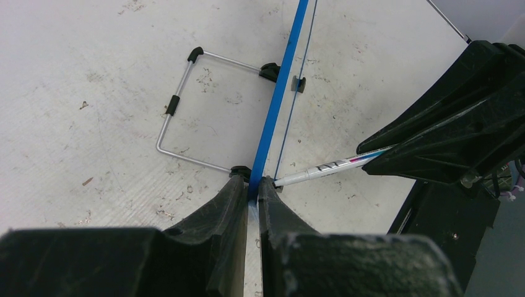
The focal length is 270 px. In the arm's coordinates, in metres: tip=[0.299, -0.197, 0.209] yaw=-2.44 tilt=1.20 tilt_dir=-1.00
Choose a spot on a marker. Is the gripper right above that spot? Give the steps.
Marker: pixel (356, 161)
Spot straight below the gripper: (206, 209)
Offset right in the picture ≈ 0.102 m
Offset up in the picture ≈ 0.031 m
Picture right, in the arm's axes = (cos(yaw), sin(yaw)) = (cos(-2.44), sin(-2.44)) = (-0.764, -0.645)
Picture up, in the arm's axes = (-sin(yaw), cos(yaw)) = (0.645, -0.764)
Move = offset right × picture right + offset up × picture up = 0.102 × (-0.764, -0.645) + 0.031 × (0.645, -0.764) = (-0.058, -0.089) m
Goal = tip + move = (0.299, -0.197) + (-0.058, -0.089) = (0.241, -0.286) m
Length of the move = √((-0.058)² + (-0.089)²) = 0.106 m
Lined up (within 0.02 m)? 0.106 ≥ 0.02, so no
